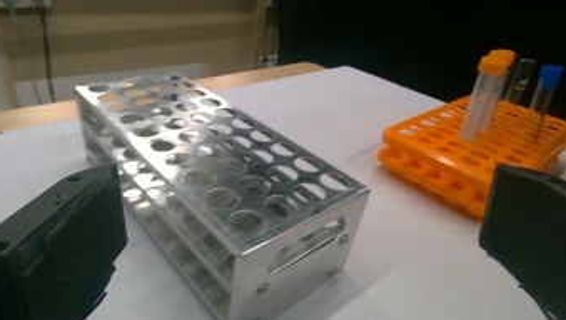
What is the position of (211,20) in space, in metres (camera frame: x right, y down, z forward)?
(-0.353, -0.682, 1.774)

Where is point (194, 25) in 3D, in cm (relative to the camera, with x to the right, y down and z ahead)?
(-42.4, -64.3, 172.8)

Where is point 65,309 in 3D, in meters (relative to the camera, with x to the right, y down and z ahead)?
(-0.040, 0.028, 0.064)

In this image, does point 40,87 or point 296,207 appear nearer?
point 296,207

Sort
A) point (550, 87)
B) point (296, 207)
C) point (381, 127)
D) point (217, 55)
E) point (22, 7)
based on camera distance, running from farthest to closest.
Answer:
point (217, 55) > point (22, 7) > point (381, 127) > point (550, 87) > point (296, 207)

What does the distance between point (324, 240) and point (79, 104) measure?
24.3 cm

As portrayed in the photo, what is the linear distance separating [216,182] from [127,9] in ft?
5.133

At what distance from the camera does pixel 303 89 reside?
595 millimetres

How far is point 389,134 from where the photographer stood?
0.372m

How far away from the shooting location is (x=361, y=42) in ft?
4.833

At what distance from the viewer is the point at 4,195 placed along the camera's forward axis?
284 millimetres

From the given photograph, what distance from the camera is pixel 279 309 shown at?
22.0 cm

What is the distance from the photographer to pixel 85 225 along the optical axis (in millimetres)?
71

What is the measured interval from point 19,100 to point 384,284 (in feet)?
5.325

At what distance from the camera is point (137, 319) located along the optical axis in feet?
0.681

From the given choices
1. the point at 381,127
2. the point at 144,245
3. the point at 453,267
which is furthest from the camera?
the point at 381,127

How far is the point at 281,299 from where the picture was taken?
215 millimetres

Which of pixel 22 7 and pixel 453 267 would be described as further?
pixel 22 7

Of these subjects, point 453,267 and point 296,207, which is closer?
point 296,207

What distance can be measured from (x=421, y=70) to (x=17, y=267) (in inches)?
54.44

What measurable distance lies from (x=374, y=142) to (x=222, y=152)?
10.50 inches

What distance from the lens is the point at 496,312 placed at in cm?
25.3

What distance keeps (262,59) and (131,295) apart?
190.4 cm
